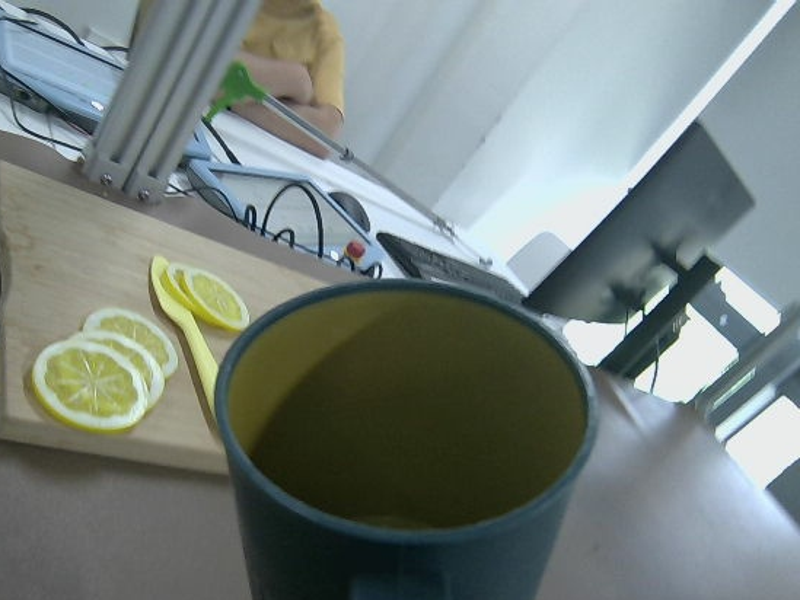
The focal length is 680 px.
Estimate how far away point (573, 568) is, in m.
0.558
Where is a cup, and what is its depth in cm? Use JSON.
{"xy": [373, 581], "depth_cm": 11.8}
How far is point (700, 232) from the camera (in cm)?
109.4
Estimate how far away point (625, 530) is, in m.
0.684
